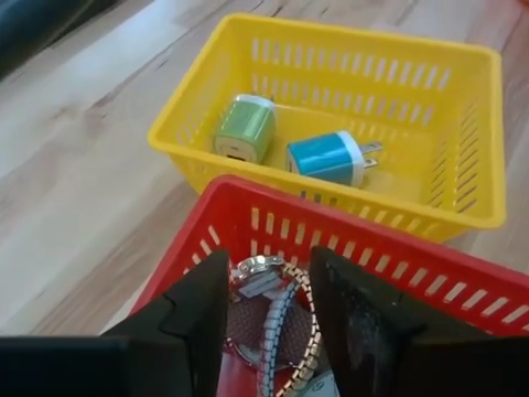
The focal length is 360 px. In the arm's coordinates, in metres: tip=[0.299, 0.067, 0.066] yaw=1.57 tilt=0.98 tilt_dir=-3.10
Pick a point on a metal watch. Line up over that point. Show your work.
Metal watch: at (273, 321)
Going straight down, the gripper lands at: (273, 307)
Error right in the image ≈ 0.000 m
Error up in the image ≈ -0.006 m
Image right, in the arm's axes = (cos(yaw), sin(yaw)) = (cos(1.57), sin(1.57)) = (0.001, 1.000)
Image up, in the arm's axes = (-sin(yaw), cos(yaw)) = (-1.000, 0.001)
Move = error right × image right + error up × image up = 0.000 × (0.001, 1.000) + (-0.006) × (-1.000, 0.001) = (0.006, 0.000) m
Goal = tip + move = (0.299, 0.067) + (0.006, 0.000) = (0.305, 0.067) m
Length of the move = √(0.006² + 0.000²) = 0.006 m
Lined up to begin with (within 0.02 m)? 0.006 < 0.02, so yes
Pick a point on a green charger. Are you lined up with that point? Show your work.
Green charger: at (246, 128)
Going straight down, the gripper lands at: (273, 307)
Error right in the image ≈ -0.010 m
Error up in the image ≈ 0.103 m
Image right, in the arm's axes = (cos(yaw), sin(yaw)) = (cos(1.57), sin(1.57)) = (0.001, 1.000)
Image up, in the arm's axes = (-sin(yaw), cos(yaw)) = (-1.000, 0.001)
Move = error right × image right + error up × image up = -0.010 × (0.001, 1.000) + 0.103 × (-1.000, 0.001) = (-0.103, -0.010) m
Goal = tip + move = (0.299, 0.067) + (-0.103, -0.010) = (0.196, 0.057) m
Length of the move = √((-0.103)² + (-0.010)²) = 0.103 m
Lined up (within 0.02 m)? 0.103 ≥ 0.02, so no
